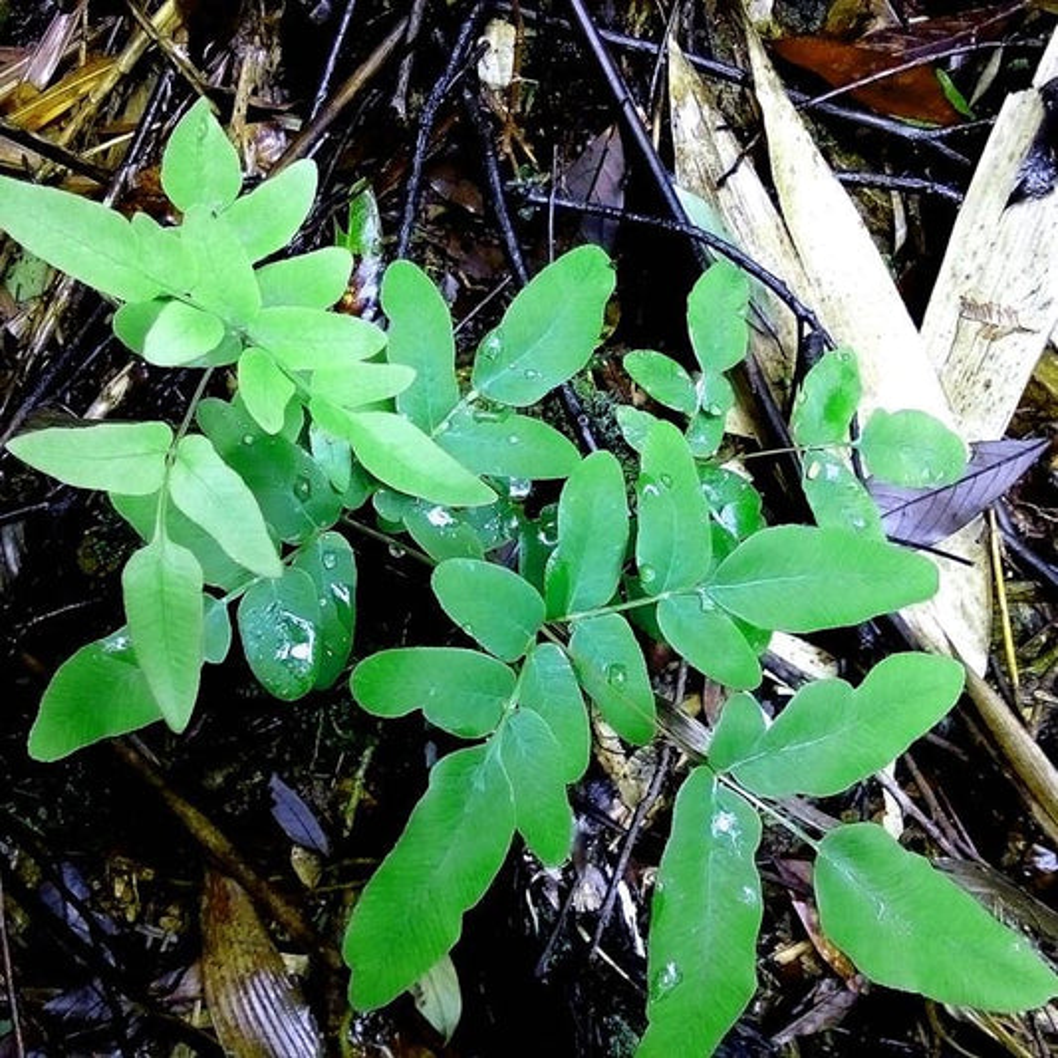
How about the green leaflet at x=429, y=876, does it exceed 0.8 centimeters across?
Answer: Yes.
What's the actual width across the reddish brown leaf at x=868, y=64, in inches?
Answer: 0.6 inches.
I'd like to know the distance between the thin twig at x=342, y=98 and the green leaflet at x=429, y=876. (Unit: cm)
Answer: 19.9 centimeters.
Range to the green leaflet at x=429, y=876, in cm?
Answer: 30.4 centimeters.
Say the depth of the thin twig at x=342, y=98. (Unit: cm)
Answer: 39.8 centimeters.
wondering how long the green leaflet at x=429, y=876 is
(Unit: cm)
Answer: 5.5 centimeters.
